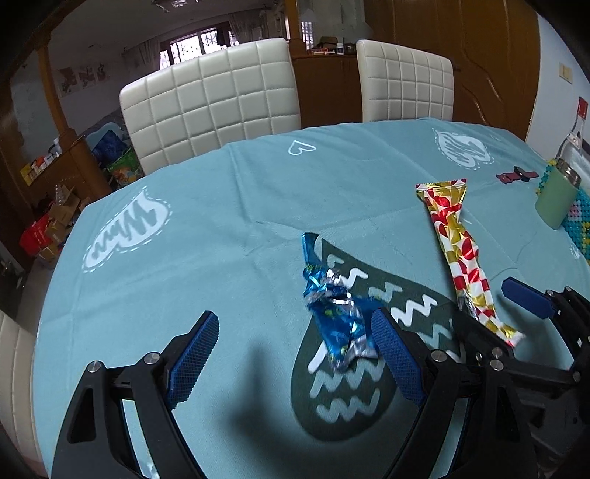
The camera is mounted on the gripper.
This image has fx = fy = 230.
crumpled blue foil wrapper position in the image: 333,313
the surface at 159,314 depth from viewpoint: 16.7 cm.
